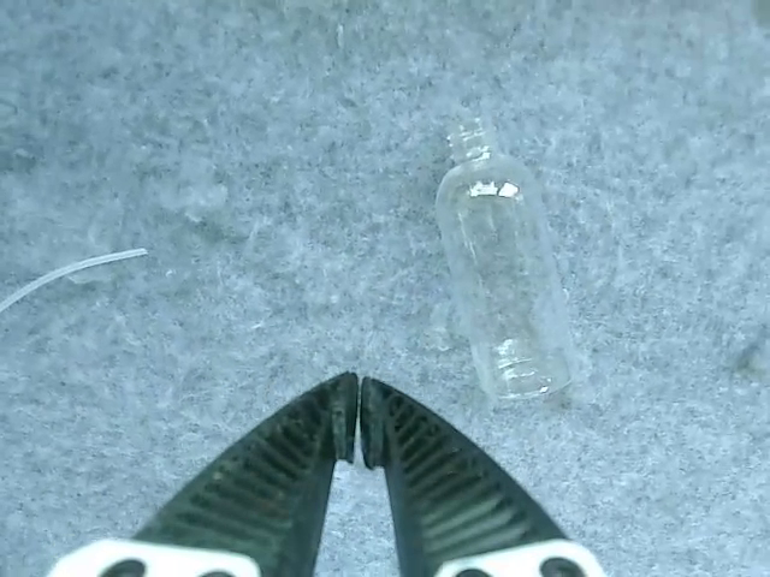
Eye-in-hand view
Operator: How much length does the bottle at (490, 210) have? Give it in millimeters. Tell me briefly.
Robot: Lengthwise, the bottle at (490, 210) comes in at around 129 millimeters.
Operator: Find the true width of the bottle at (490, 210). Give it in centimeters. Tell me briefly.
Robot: The estimated width of the bottle at (490, 210) is 4.5 centimeters.
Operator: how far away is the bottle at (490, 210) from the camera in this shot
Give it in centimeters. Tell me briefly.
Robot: In camera coordinates, the bottle at (490, 210) has a depth of 23.8 centimeters.
